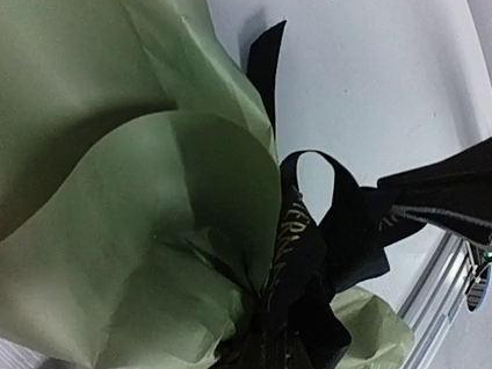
Question: You're looking through the wrist camera. How would you move to aim straight at the long black lettered fabric ribbon? Round it.
Answer: Right by 0.00 meters, then up by 0.01 meters

